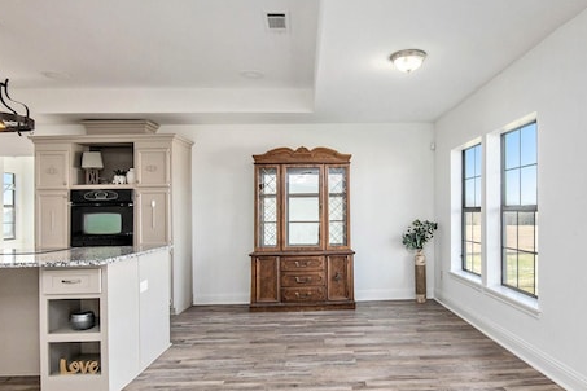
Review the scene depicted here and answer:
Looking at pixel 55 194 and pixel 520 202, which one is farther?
pixel 55 194

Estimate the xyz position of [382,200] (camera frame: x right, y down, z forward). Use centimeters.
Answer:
(121, 6, 573)

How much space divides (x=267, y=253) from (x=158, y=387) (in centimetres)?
236

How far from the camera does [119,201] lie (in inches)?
210

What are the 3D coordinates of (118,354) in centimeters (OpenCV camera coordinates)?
(-116, 107, 302)

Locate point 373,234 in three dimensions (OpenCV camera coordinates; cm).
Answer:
(109, 53, 572)

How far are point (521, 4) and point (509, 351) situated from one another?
261 centimetres

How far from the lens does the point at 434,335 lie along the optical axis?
3.90m

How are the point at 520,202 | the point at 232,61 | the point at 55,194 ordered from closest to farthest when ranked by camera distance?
the point at 520,202 → the point at 232,61 → the point at 55,194

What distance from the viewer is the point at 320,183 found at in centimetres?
533

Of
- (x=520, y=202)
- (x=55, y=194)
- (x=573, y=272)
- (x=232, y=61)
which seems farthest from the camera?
(x=55, y=194)

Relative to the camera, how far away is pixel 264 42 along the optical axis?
3.70m

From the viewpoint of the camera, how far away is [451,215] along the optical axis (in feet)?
16.5

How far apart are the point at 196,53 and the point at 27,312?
2453 mm

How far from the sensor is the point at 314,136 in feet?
19.0

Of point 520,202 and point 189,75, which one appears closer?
point 520,202

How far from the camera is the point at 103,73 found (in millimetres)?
4648

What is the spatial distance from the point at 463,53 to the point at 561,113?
2.87 feet

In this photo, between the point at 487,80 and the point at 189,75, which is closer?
the point at 487,80

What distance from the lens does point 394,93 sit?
4.31 meters

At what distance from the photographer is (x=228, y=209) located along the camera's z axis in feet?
19.0

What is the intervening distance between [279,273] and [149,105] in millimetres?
2470

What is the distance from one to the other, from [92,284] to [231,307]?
277cm
